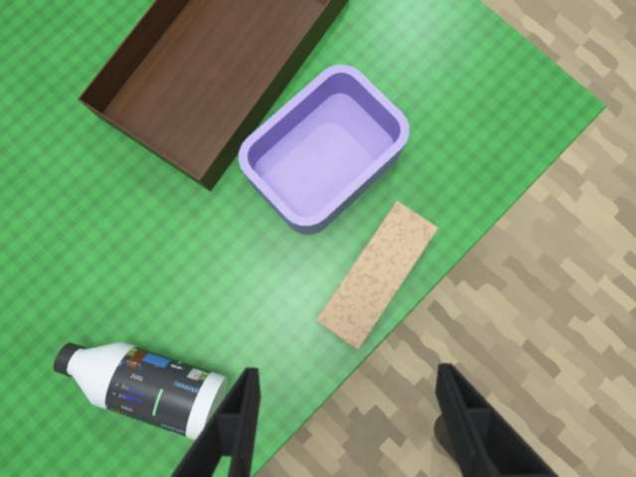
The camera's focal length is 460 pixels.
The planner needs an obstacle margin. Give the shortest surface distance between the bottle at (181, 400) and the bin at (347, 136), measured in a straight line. 16 centimeters
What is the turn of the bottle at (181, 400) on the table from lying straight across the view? 18°
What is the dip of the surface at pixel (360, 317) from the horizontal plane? 0°
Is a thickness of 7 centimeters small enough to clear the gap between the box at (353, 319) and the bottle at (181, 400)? yes
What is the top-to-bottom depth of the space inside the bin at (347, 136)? 5 centimeters
